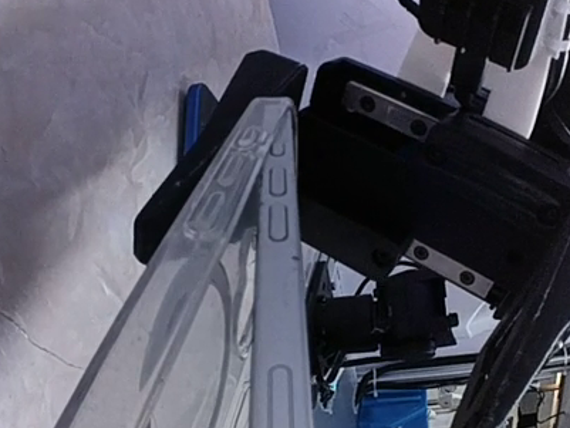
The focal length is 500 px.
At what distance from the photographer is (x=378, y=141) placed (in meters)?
0.174

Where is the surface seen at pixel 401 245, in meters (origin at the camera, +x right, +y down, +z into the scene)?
(0.041, 0.011, 0.172)

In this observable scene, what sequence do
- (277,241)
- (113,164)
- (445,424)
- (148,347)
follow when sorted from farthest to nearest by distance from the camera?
(445,424), (113,164), (277,241), (148,347)

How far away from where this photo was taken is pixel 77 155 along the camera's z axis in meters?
0.182

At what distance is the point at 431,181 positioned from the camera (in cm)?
15.9

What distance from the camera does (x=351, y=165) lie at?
17.4cm

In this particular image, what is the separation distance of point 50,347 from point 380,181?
0.413 feet

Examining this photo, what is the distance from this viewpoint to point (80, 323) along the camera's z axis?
0.561 ft

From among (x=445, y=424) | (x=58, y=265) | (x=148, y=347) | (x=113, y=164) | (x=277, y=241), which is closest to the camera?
(x=148, y=347)

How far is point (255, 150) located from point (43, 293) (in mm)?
90

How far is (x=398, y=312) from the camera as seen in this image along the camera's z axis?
1.588ft

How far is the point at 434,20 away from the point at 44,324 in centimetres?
15.3

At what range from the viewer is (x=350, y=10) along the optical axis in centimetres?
60.6

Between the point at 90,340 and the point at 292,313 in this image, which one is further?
the point at 90,340

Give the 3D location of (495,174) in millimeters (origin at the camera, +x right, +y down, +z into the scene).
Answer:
(65, -13, 147)

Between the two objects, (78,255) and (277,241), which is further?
(78,255)

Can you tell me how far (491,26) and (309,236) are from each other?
0.333 feet

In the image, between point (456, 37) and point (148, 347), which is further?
point (456, 37)

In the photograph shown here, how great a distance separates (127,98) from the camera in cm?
22.5

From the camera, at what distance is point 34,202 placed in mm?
156

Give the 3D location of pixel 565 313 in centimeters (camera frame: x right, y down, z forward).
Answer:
(6.8, 2.4, 10.8)

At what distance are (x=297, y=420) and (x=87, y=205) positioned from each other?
0.458ft
